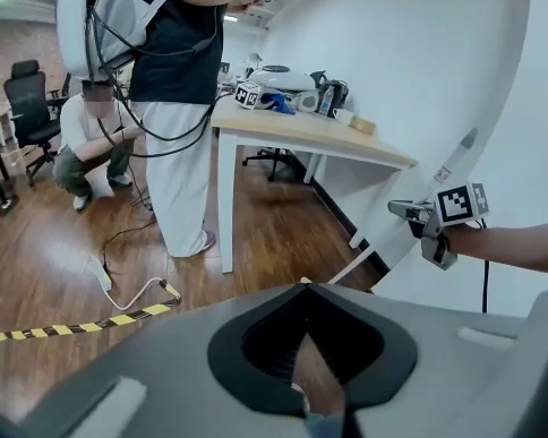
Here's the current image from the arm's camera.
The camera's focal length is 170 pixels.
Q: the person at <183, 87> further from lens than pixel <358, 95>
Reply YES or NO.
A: NO
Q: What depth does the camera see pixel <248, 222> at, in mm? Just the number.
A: 1221
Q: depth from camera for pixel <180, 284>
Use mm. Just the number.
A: 803
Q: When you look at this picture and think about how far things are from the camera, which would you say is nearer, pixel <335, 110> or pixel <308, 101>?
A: pixel <308, 101>
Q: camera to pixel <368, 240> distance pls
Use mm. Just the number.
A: 1116
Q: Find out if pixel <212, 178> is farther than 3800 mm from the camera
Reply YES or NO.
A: NO
